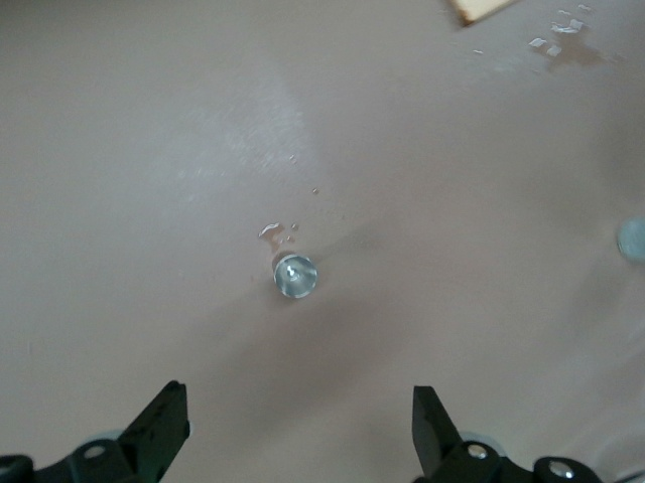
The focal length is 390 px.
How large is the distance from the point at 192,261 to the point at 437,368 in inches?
15.83

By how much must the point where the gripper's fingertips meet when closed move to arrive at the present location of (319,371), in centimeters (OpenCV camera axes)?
(0.2, 12.3, 40.8)

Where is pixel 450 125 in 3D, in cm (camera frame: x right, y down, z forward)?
(18.8, -18.1, 58.4)

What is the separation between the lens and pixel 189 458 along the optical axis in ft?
1.784

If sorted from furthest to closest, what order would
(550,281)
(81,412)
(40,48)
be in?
(550,281) > (81,412) > (40,48)

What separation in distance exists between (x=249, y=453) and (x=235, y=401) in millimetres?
81

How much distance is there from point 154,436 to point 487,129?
0.609 metres

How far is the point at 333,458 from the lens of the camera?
0.585 meters

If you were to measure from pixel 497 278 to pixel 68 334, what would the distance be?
0.621 meters

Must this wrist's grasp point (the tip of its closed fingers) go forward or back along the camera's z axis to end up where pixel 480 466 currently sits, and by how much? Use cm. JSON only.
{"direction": "back", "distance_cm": 6.7}

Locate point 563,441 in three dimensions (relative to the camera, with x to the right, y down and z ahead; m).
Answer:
(0.407, 0.335, 0.662)

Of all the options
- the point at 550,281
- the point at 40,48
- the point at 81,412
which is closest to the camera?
the point at 40,48

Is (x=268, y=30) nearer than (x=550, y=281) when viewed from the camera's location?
Yes

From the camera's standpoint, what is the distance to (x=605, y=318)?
0.661 meters

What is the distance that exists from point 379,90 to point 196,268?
36.0 cm

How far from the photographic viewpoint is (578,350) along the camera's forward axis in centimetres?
65.6

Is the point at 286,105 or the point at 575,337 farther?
the point at 575,337

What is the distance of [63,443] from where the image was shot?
511mm

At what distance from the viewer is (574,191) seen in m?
0.633

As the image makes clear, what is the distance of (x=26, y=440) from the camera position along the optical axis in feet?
1.646

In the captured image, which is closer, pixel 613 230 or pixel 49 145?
pixel 49 145

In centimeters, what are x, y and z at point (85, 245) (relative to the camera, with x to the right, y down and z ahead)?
(-31.1, -0.1, 50.0)

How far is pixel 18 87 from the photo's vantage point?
0.474 meters

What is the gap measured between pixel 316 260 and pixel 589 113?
50.3 cm

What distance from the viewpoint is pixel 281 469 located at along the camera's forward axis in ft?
1.872

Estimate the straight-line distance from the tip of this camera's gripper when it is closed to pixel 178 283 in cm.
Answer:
40.8

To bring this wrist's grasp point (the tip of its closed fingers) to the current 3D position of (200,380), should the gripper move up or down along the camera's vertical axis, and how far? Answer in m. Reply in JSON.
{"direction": "down", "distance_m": 0.125}
